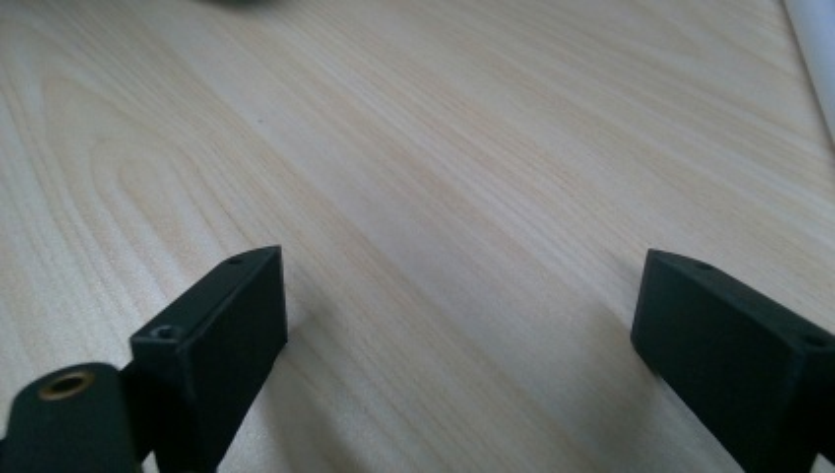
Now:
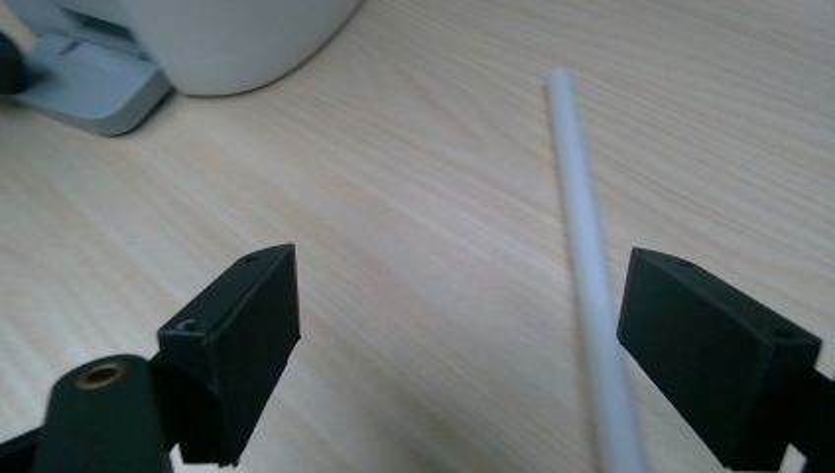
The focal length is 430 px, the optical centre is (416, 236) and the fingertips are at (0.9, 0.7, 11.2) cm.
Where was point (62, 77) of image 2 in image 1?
out of view
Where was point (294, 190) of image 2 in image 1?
[459, 79]
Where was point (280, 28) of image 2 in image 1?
out of view
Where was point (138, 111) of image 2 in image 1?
out of view
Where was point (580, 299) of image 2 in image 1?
out of view
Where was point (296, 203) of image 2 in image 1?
[462, 94]
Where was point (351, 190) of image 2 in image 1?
[532, 85]
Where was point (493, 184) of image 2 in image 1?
[718, 95]
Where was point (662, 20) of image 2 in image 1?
out of view
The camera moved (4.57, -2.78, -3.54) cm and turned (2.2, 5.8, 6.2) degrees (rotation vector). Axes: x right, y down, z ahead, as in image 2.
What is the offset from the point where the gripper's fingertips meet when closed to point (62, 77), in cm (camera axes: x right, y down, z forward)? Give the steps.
Same point in image 1: out of view, so can't triangulate
Estimated depth ≈ 19.4 cm
Right of the camera ≈ -16.2 cm
Down from the camera ≈ -7.2 cm
From the fingertips = (right, down, depth) − fingertips = (-16.2, -7.2, 19.4) − (0.9, 0.7, 11.2) = (-17.1, -7.9, 8.2) cm
Would closing now pinch that exact spot? no
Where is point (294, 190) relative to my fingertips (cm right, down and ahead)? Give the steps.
Same point in image 1: (459, 79)
Lens distortion: small
Corrected for the turn = (459, 79) rotated by (-2.2, -5.8, -6.2) degrees = (399, 97)
Disparity in x = 399 − 294 = 105 px
Pixels from centre = 399 − 416 = -17 px
Depth = (focal length × move right − pixels from centre × move ahead) / disparity = (430 × 4.57 − (-17) × (-3.54)) / 105 = (1965.1 − 60.18) / 105 = 1904.92 / 105 = 18.1 cm
Right of the camera = (x − centre x) × depth / focal length = (294 − 416) × 18.1 / 430 = -5.1 cm
Down from the camera = (y − centre y) × depth / focal length = (190 − 236) × 18.1 / 430 = -1.9 cm
From the fingertips = (right, down, depth) − fingertips = (-5.1, -1.9, 18.1) − (0.9, 0.7, 11.2) = (-6.0, -2.6, 6.9) cm
Would closing now pinch that exact spot? no
